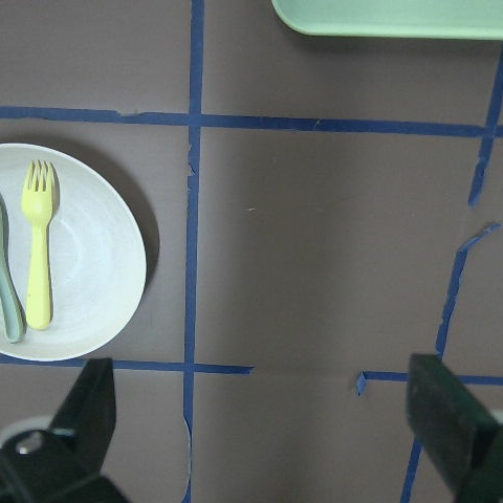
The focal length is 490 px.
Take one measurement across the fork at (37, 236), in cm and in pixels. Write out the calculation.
True size: about 15.5 cm
Edge pixels: (36, 328), (38, 160)
Size in pixels = sqrt((38 - 36)^2 + (328 - 160)^2) = 168 px
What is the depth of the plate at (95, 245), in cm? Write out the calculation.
True size: about 19.7 cm
Edge pixels: (29, 145), (29, 358)
Size in pixels = 358 - 145 = 213 px
Distance = focal length * true size / size in pixels = 490 * 19.7 / 213 = 45.3 cm
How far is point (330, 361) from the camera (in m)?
0.48
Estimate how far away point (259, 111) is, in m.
0.40
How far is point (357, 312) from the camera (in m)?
0.46
